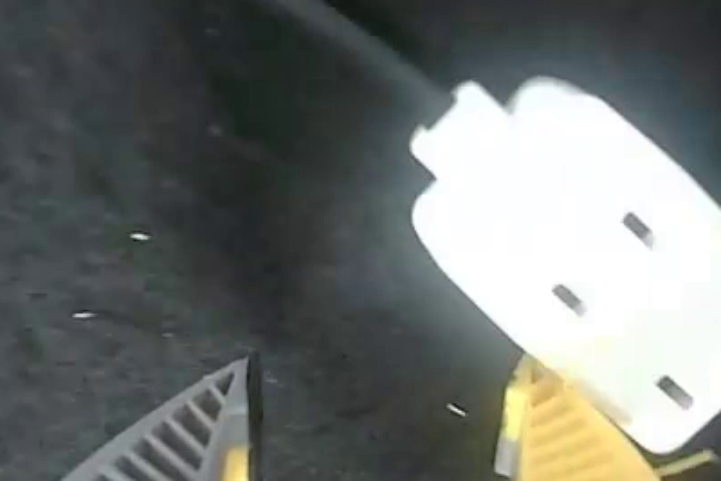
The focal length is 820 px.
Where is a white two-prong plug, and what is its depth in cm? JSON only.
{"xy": [570, 227], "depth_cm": 11.3}
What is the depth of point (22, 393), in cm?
13.9
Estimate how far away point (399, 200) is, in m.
0.12
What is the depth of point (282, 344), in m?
0.14
